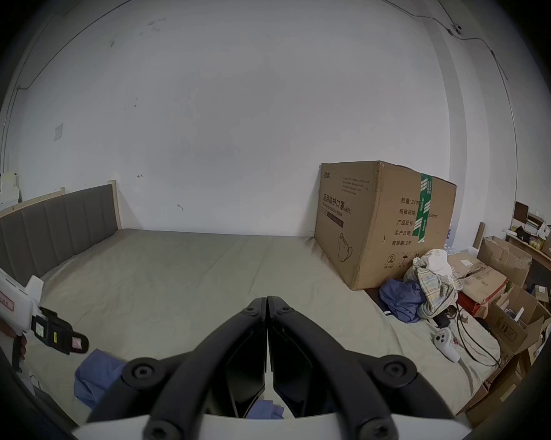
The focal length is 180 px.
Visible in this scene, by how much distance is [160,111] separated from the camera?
89.8 centimetres

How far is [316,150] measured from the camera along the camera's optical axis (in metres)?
1.072

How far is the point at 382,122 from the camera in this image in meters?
1.032

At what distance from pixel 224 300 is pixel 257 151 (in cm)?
86.7

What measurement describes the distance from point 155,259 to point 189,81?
1135mm

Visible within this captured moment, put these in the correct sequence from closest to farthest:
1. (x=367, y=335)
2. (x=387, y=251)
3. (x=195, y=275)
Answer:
(x=367, y=335)
(x=387, y=251)
(x=195, y=275)

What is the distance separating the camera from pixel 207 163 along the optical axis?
104.0 centimetres

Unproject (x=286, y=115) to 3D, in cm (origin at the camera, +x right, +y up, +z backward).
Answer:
(7.2, 66.1, -99.5)

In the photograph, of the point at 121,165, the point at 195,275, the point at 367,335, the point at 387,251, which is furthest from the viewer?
the point at 121,165

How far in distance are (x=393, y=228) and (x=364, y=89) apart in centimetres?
106.9

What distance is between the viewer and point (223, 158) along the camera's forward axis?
1.041 m

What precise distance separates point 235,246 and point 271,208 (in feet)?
1.168

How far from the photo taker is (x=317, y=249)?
1.007m

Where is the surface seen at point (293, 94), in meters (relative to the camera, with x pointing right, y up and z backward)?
(0.123, 0.807, -0.956)

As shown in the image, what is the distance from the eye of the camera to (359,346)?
1.219 feet

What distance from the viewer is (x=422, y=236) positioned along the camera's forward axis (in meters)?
0.591

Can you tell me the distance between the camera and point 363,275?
623mm

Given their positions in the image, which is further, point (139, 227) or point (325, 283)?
point (139, 227)

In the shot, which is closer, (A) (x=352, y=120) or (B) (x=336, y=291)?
(B) (x=336, y=291)

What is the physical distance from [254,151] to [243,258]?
0.648 m

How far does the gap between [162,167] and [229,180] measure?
0.486 m

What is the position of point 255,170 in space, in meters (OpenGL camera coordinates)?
(-0.122, 0.312, -1.081)

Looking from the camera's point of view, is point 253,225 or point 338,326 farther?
point 253,225
